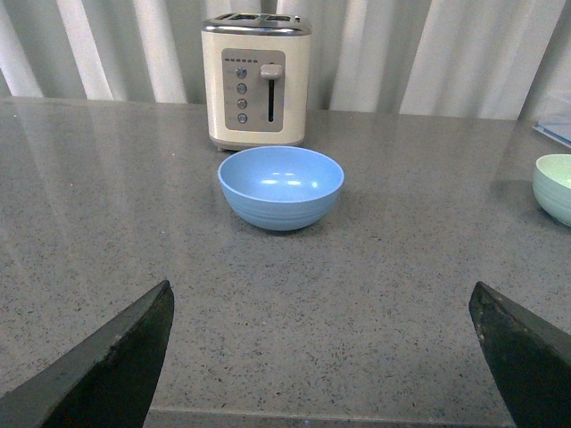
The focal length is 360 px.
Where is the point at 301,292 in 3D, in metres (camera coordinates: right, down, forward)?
(0.014, 0.062, 0.305)

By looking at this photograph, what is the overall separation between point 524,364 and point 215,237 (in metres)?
0.317

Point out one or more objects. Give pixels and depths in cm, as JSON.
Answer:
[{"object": "blue bowl", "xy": [281, 186], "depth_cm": 44.3}, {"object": "green bowl", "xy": [555, 186], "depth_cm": 38.8}]

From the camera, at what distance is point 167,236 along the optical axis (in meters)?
0.369

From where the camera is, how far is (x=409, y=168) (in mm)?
540

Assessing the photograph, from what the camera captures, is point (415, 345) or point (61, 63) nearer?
point (415, 345)

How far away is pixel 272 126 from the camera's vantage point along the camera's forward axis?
0.512 meters

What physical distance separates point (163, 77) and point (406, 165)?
0.539 meters

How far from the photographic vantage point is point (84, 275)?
1.028ft

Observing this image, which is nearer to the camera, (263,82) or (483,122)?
(263,82)

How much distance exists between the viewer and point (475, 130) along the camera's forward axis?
71.8cm

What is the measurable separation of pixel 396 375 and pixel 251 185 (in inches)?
10.53

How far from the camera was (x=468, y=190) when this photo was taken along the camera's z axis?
19.04 inches

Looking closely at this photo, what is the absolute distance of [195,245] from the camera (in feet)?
1.172

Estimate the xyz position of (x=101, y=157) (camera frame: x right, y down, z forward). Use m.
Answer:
(-0.280, -0.094, 0.538)

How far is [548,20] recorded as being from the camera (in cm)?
67.1

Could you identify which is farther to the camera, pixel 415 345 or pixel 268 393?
pixel 415 345

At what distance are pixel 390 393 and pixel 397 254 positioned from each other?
0.155 metres
